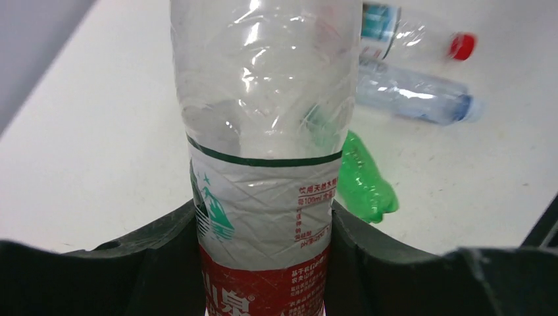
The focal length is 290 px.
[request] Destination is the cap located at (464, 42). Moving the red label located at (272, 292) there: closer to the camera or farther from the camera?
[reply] farther
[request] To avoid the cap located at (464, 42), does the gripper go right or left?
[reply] left
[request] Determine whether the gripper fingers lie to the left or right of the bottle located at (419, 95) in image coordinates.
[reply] left
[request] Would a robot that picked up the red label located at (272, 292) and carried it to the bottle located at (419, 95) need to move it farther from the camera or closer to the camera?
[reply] farther
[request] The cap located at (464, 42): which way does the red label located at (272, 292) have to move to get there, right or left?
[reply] right
